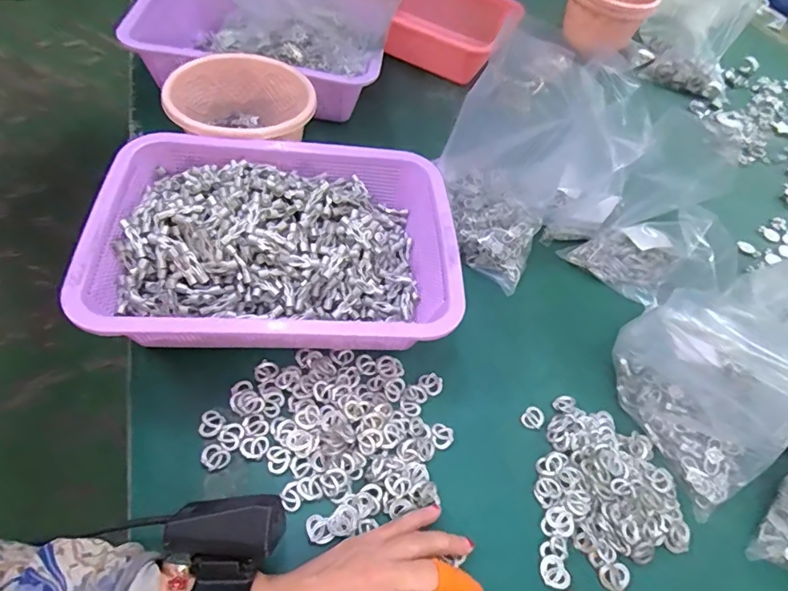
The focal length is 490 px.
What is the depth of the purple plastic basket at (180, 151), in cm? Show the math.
Opposite edges: (66, 271), (463, 279)
Actual span ≈ 36.2 cm
Span in pixels = √((463 - 66)² + (279 - 271)²) = 397 px
Depth = focal length × actual span / span in pixels = 490 × 36.2 / 397 = 44.7 cm
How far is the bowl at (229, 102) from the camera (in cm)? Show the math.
Opposite edges: (161, 92), (316, 99)
Actual span ≈ 16.6 cm
Span in pixels = √((316 - 161)² + (99 - 92)²) = 155 px
Depth = focal length × actual span / span in pixels = 490 × 16.6 / 155 = 52.5 cm
